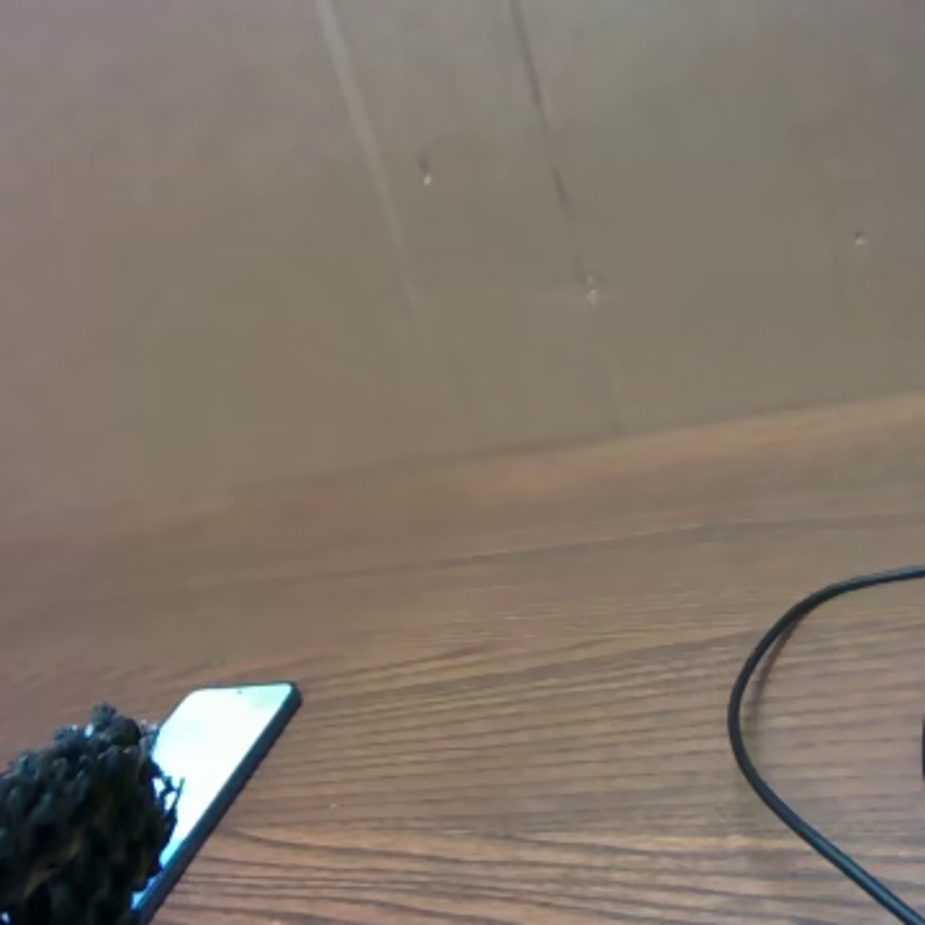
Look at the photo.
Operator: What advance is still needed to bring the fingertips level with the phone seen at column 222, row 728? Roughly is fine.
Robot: 26 cm
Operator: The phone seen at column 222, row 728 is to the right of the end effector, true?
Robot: nope
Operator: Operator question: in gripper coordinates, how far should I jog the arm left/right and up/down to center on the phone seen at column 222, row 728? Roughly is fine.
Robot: 19 cm to the left, 24 cm down
